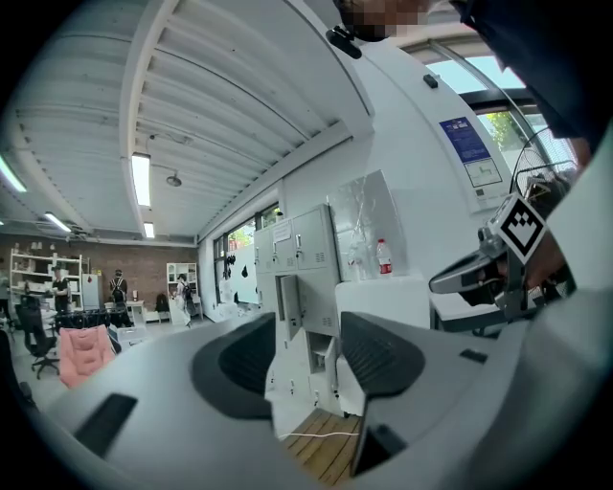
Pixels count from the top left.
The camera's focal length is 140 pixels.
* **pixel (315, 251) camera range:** 101.0 cm.
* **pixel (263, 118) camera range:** 115.2 cm.
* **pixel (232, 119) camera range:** 108.0 cm.
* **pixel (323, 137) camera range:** 142.6 cm.
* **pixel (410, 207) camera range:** 100.2 cm.
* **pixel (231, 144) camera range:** 139.6 cm.
